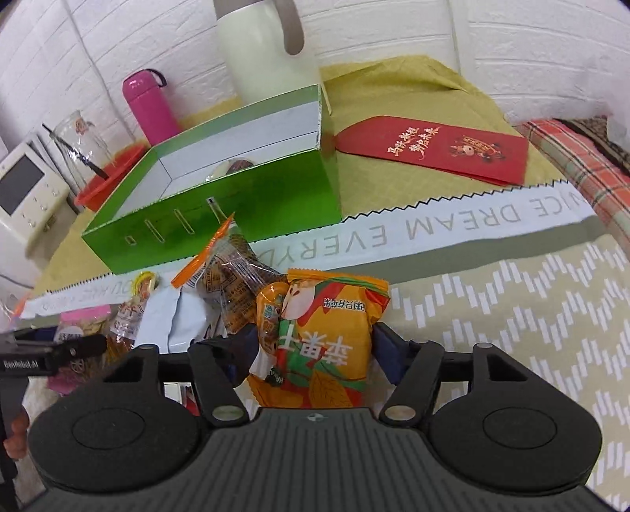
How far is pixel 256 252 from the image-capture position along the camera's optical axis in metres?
0.239

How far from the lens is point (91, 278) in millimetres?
311

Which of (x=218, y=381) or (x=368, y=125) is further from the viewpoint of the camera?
(x=368, y=125)

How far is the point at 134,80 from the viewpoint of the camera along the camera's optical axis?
13.70 inches

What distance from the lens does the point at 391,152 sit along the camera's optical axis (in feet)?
0.924

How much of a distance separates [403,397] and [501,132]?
325 millimetres

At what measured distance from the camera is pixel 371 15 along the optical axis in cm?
35.0

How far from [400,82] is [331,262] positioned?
0.368m

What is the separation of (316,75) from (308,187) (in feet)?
0.829

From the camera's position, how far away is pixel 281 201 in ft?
0.714

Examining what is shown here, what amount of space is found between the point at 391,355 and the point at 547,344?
0.340 ft

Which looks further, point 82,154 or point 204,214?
point 82,154

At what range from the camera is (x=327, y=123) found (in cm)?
27.2

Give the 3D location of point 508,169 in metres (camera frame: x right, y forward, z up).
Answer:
(0.173, 0.216, 0.077)

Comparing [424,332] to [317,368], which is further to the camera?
[424,332]

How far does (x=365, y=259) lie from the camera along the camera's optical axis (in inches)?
7.91

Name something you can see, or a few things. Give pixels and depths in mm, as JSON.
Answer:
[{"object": "orange crinkly snack bag", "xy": [323, 339], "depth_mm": 122}]

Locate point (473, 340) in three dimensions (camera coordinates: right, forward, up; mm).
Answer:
(86, 139, -46)
